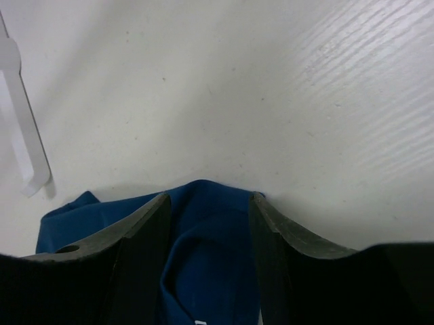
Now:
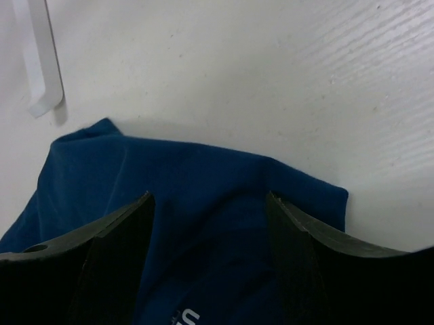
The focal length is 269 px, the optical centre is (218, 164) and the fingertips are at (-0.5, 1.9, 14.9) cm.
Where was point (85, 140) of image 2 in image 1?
[69, 212]
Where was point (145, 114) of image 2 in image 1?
[117, 185]
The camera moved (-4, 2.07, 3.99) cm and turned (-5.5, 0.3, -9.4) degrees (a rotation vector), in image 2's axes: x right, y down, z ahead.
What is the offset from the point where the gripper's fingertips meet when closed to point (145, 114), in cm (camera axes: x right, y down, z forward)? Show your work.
In image 1: (117, 185)
Lens distortion: small
Corrected for the turn = (117, 185) rotated by (5.5, -0.3, 9.4) degrees = (115, 142)
Disparity in x = 115 - 145 = -30 px
Pixels from centre = 115 - 218 = -103 px
Depth = (focal length * move right - pixels from centre * move ahead) / disparity = (269 * (-4) - (-103) * 3.99) / (-30) = (-1076 - (-410.97)) / (-30) = -665.03 / (-30) = 22.2 cm
Right of the camera = (x - centre x) * depth / focal length = (145 - 218) * 22.2 / 269 = -6.0 cm
Down from the camera = (y - centre y) * depth / focal length = (114 - 164) * 22.2 / 269 = -4.1 cm
From the fingertips = (right, down, depth) - fingertips = (-6.0, -4.1, 22.2) - (-0.5, 1.9, 14.9) = (-5.5, -6.0, 7.3) cm
Between the fingers? no
